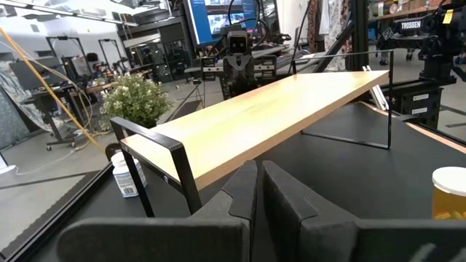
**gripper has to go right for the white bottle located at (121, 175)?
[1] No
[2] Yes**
[1] No

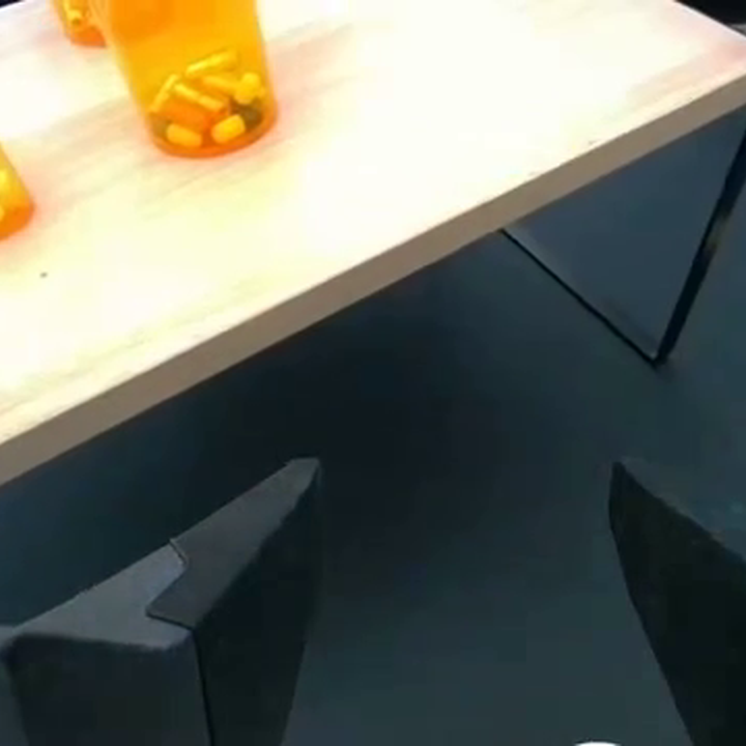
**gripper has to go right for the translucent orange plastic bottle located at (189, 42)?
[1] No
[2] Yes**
[1] No

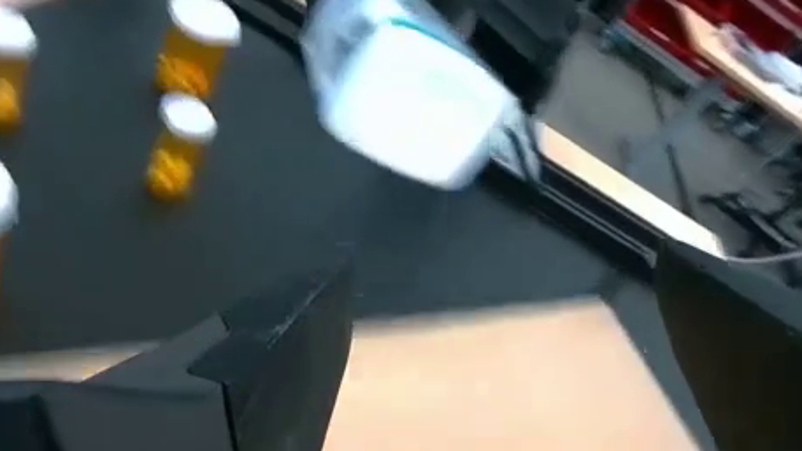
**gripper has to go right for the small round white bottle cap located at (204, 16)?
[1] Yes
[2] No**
[2] No

